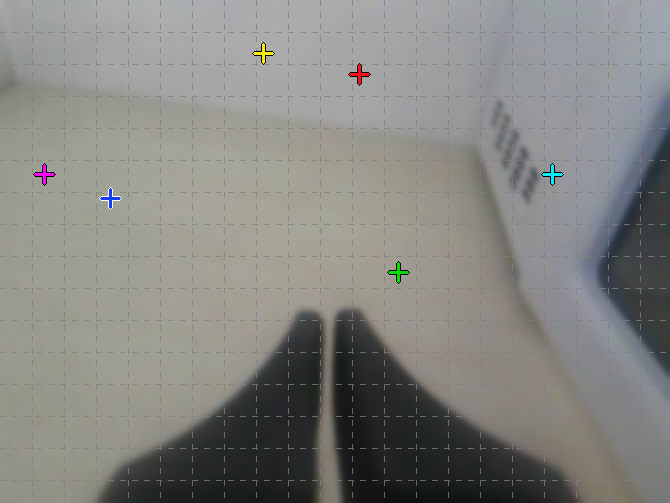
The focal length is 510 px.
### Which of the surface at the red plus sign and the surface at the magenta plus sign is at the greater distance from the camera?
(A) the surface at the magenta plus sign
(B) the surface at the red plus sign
B

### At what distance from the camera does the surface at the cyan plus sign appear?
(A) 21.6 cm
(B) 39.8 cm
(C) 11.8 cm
B

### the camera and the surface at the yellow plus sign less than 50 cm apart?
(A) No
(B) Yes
A

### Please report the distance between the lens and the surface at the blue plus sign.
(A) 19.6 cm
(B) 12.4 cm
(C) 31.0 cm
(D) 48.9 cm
D

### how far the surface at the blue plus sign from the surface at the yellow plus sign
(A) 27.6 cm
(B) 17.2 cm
A

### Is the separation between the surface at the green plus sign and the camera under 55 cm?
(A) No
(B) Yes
B

